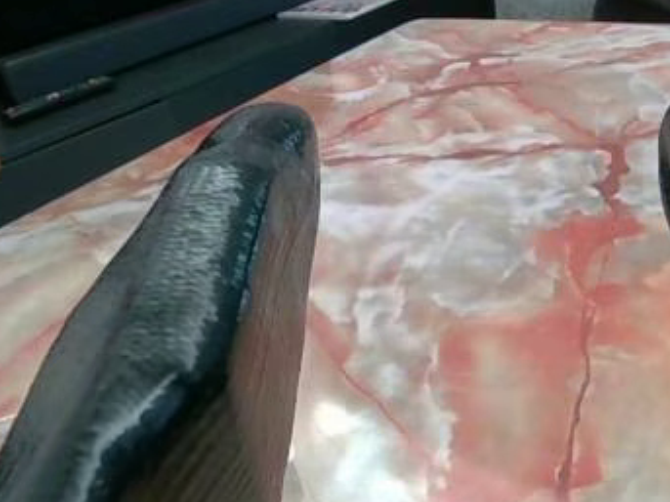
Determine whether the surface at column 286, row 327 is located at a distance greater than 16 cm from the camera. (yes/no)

no

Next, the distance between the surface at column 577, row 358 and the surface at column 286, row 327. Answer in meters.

0.268

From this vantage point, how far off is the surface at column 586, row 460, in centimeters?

27.4

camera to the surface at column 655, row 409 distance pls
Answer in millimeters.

288

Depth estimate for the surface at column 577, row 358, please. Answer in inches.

12.6

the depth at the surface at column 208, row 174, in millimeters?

72

